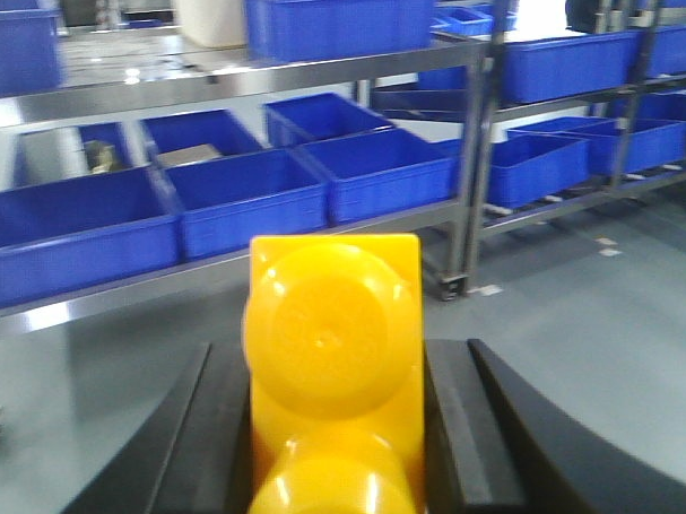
[request] When you look at this photo, can you tell me which of the two, the yellow studded brick at 333,355 or the blue bin at 339,18, is positioned farther away from the camera that took it?
[reply] the blue bin
[request] Camera-to-spot at pixel 487,255 range?
[reply] 226 centimetres
[request] Need depth of the spot at pixel 265,155 from the camera.
[reply] 176 centimetres
[request] What's the distance between the yellow studded brick at 333,355 and the spot at pixel 346,124?
[reply] 225 centimetres
[request] From this vantage point, how far off is the spot at pixel 267,402?
[reply] 9 centimetres
[request] How far would I have to move to get from the spot at pixel 487,255 to the blue bin at 339,18 in a straight line?
[reply] 123 centimetres
[request] Along the viewing direction, how far away is the spot at pixel 165,497?
[reply] 7 centimetres
[request] What is the Euclidean distance between the spot at pixel 165,497 and the spot at pixel 489,288?
[reply] 206 centimetres
